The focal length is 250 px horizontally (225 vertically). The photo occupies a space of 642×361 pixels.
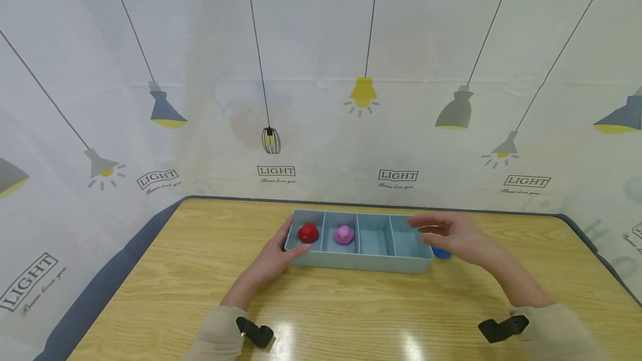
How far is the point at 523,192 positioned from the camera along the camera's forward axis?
1.973ft

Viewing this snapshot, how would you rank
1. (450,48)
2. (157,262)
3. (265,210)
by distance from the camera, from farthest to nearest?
(265,210), (157,262), (450,48)

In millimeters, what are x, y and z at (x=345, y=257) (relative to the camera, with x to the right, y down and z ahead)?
(51, 174, 514)

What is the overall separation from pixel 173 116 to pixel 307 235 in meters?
0.389

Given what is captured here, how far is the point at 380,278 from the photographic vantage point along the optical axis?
0.512 meters

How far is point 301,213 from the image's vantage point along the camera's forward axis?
585 mm

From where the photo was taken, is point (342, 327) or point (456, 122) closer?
point (342, 327)

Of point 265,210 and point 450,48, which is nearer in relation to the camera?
point 450,48

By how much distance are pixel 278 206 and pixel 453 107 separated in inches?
18.58

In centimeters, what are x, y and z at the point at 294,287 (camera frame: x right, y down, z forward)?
(-5.2, 23.5, 49.8)

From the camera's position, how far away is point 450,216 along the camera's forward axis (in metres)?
0.410

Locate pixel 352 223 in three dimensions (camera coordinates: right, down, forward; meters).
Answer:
(0.075, 0.112, 0.595)

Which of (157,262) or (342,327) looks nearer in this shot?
(342,327)

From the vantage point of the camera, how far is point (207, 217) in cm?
64.2

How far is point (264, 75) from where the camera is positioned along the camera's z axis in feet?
1.534

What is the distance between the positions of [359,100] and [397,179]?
0.232 m

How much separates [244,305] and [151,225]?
36.3 cm

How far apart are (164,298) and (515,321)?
1.894ft

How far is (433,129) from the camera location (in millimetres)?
520

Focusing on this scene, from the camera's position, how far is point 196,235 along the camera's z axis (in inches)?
23.63

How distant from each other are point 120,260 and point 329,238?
1.498ft

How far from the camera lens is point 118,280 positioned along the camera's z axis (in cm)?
51.0

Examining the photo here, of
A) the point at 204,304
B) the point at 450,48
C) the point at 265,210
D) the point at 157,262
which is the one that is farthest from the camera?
the point at 265,210
